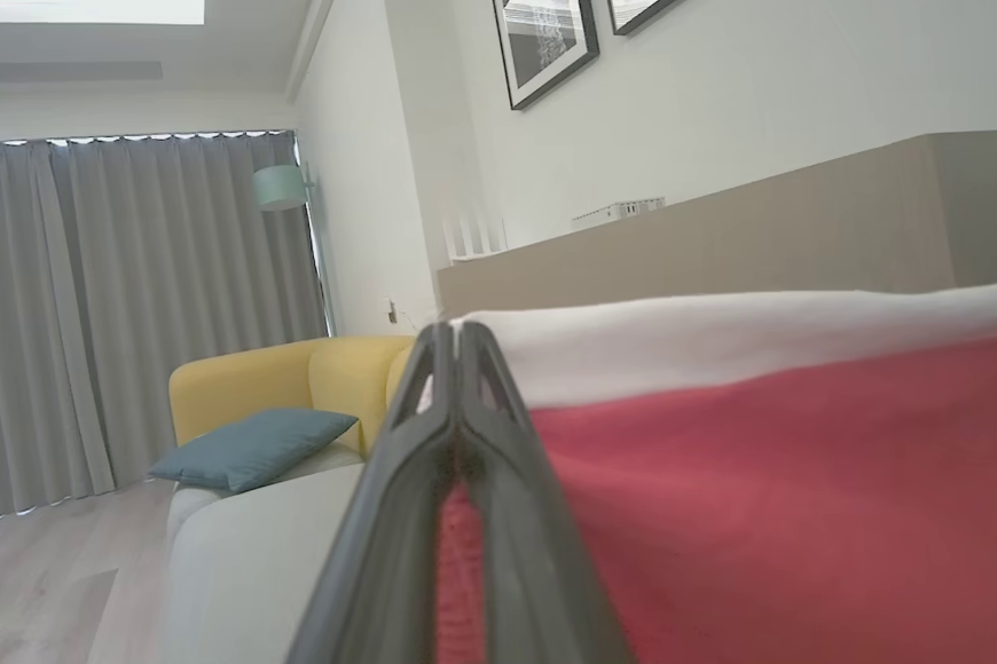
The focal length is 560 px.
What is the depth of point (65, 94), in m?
3.246
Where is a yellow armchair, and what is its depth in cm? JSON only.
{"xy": [269, 380], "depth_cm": 274.6}
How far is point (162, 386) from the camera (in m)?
3.363
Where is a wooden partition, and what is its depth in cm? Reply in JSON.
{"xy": [807, 221], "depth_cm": 77.1}
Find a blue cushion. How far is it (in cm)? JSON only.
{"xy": [252, 444], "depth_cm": 165.5}
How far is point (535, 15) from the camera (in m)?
1.643
